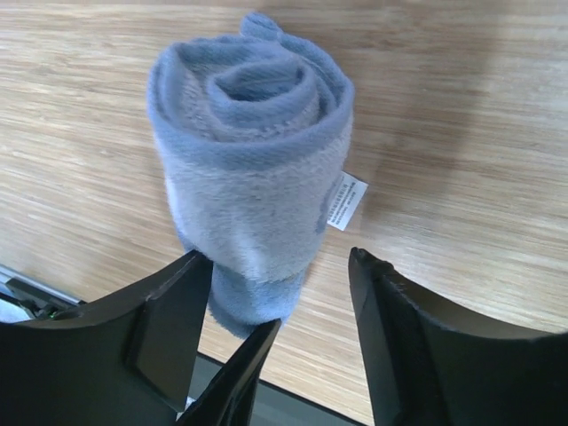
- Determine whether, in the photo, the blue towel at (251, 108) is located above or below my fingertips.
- above
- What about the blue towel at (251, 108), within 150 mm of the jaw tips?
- yes
